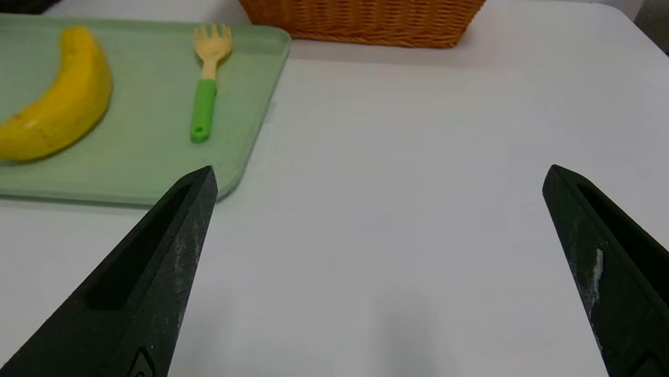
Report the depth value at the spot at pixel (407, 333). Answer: 0.216 m
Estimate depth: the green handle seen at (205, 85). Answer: 0.360 m
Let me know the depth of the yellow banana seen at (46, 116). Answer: 0.298 m
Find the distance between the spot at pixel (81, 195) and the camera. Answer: 0.279 m
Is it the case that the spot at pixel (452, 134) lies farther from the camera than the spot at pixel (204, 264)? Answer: yes
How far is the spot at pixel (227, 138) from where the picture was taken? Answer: 0.330 m
